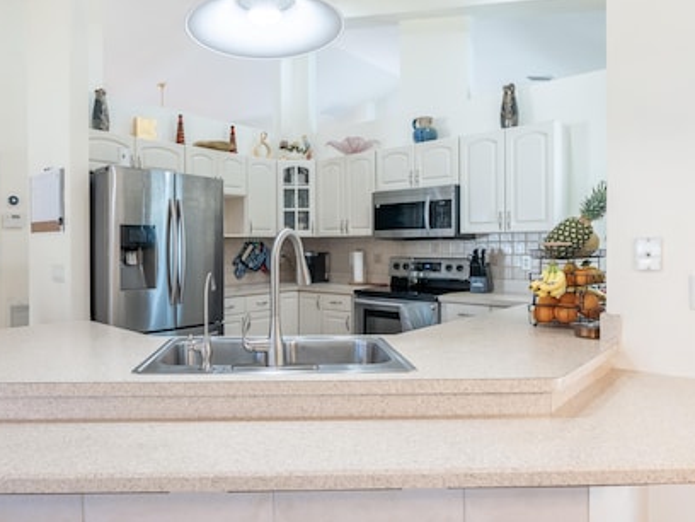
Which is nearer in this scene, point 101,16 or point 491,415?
point 491,415

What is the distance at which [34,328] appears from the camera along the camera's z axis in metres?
2.28

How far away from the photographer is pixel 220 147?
4.61m

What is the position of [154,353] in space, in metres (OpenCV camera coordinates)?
(-0.63, 0.30, 1.74)

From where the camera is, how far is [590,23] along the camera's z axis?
5379 mm

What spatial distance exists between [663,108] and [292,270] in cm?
402

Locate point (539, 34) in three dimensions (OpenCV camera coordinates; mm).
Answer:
(1843, -2212, 5664)

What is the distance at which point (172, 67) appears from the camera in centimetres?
669

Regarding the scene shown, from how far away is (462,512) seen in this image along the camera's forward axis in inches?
51.0

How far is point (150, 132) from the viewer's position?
162 inches

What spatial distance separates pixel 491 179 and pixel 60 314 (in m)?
3.11

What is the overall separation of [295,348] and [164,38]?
16.5ft

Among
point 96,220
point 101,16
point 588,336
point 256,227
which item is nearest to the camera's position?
point 588,336

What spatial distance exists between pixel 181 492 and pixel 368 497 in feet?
1.37

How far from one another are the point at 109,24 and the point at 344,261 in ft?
11.2

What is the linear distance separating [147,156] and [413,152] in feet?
6.89

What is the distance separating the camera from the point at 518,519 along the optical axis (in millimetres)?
1310

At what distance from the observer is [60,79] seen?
10.3ft

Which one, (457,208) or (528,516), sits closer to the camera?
(528,516)

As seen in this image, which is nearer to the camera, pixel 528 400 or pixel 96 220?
pixel 528 400

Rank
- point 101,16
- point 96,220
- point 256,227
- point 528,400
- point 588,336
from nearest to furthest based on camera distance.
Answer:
point 528,400 → point 588,336 → point 96,220 → point 101,16 → point 256,227

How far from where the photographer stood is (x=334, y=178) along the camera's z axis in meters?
5.04

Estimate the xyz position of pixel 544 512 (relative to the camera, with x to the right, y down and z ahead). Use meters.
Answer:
(0.43, 0.56, 1.32)
